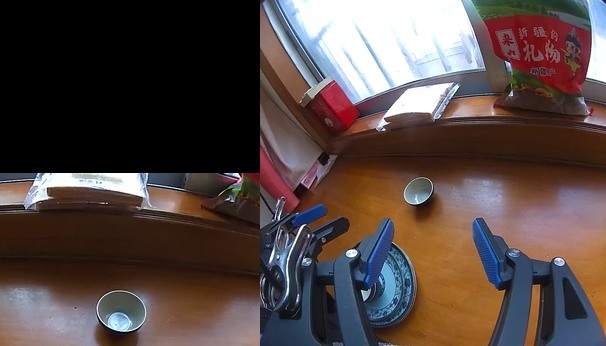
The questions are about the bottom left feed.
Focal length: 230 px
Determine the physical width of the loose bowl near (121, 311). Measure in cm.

6.2 centimetres

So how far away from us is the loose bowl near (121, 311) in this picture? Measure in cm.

30.2 centimetres

